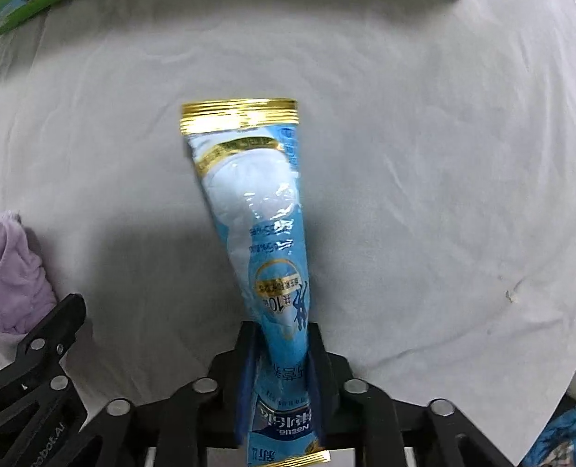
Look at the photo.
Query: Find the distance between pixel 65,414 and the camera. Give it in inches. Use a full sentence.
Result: The z-distance from the camera to pixel 65,414 is 2.2 in.
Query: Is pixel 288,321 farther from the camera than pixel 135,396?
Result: No.
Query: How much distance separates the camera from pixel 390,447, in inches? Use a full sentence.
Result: In this image, the depth of pixel 390,447 is roughly 1.8 in.
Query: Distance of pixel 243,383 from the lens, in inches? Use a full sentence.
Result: The camera sees pixel 243,383 at a depth of 2.8 in.
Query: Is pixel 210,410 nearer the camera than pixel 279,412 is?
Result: Yes.
